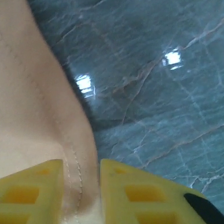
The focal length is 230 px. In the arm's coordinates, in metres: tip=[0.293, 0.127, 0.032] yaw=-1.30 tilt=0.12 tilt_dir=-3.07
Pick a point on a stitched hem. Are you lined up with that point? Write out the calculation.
Stitched hem: at (68, 138)
Where the gripper would land: (83, 145)
Offset right in the image: about -0.006 m
Offset up in the image: about 0.003 m
Image right, in the arm's axes = (cos(yaw), sin(yaw)) = (cos(-1.30), sin(-1.30)) = (0.267, -0.964)
Image up, in the arm's axes = (-sin(yaw), cos(yaw)) = (0.964, 0.267)
Move = offset right * image right + offset up * image up = -0.006 * (0.267, -0.964) + 0.003 * (0.964, 0.267) = (0.001, 0.007) m
New position = tip + move = (0.293, 0.127) + (0.001, 0.007) = (0.294, 0.134) m
Distance to move = sqrt(0.001^2 + 0.007^2) = 0.007 m
Lined up (within 0.02 m)? 0.007 < 0.02, so yes
